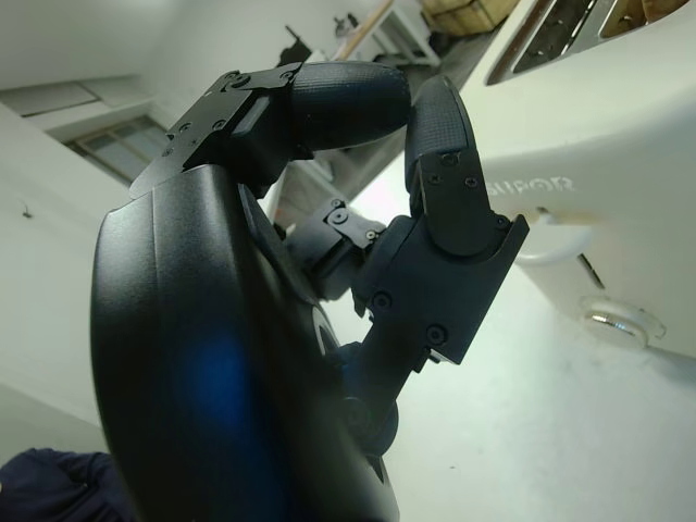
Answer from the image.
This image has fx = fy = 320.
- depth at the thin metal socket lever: thin metal socket lever not visible
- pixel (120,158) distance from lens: 10.9ft
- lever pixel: (555,234)
